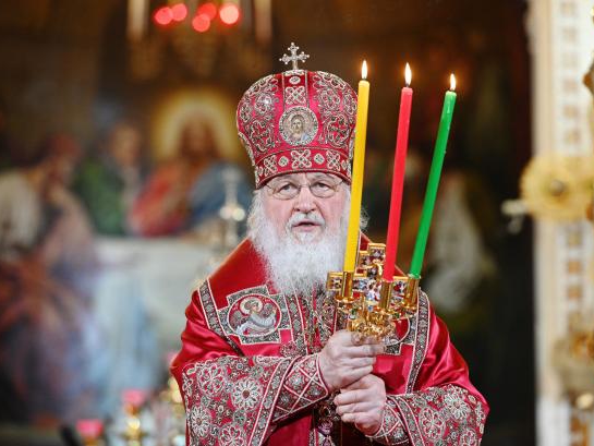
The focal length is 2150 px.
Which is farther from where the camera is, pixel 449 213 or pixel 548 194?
pixel 449 213

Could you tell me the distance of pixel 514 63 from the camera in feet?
63.9

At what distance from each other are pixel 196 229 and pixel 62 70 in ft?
6.39

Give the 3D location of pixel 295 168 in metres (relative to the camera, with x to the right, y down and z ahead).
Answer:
(0.00, -0.15, 5.75)

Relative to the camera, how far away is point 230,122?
2069 centimetres

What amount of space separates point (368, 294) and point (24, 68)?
15.8 metres

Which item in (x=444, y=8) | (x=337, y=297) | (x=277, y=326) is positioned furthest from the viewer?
(x=444, y=8)

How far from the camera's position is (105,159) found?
66.5 ft

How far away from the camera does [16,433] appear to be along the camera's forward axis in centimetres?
1947

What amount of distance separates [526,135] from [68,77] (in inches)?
170

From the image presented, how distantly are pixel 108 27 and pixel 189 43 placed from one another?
0.77m

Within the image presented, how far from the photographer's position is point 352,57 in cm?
1794

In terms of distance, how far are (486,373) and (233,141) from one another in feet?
11.1

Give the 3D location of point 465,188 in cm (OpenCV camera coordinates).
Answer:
(156, -32, 1992)

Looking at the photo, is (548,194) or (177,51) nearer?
(548,194)

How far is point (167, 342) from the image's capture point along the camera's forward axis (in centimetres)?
1999

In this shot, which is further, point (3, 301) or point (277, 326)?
point (3, 301)

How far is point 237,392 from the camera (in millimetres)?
5438

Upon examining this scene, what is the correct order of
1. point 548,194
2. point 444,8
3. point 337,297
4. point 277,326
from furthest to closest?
point 444,8, point 548,194, point 277,326, point 337,297

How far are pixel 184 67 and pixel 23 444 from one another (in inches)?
153

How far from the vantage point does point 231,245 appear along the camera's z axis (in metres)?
11.5

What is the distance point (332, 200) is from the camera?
576 cm

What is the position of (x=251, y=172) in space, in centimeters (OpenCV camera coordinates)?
(-43, -48, 2046)
